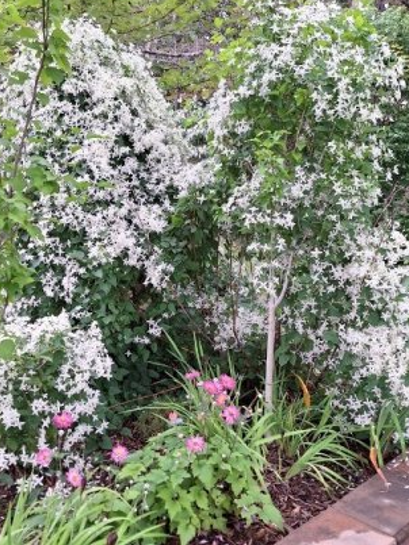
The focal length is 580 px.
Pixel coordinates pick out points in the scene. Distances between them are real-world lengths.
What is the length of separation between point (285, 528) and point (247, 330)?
3.69 ft

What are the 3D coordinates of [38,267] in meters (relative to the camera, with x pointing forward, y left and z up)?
(2.55, 0.73, 0.02)

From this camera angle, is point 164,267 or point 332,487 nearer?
point 332,487

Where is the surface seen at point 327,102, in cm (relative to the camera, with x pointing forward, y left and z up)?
(220, -47, 66)

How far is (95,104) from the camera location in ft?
8.63

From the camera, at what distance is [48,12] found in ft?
4.48

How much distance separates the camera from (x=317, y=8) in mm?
2314

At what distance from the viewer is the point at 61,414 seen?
195cm

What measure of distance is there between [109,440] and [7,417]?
50 centimetres

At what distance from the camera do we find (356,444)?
2.50m

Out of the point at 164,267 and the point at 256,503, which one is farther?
the point at 164,267

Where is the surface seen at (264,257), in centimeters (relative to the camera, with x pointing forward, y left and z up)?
(248, -26, 6)

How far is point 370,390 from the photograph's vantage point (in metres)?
2.36

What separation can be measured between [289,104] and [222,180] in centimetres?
44

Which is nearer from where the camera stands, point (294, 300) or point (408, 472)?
point (408, 472)

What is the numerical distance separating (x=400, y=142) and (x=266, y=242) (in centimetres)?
431

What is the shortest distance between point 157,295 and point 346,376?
3.11 ft

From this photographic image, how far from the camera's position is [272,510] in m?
1.81

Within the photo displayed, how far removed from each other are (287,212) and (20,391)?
1206 millimetres

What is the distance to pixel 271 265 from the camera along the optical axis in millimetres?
2431

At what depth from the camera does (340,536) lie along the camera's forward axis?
1.71 metres
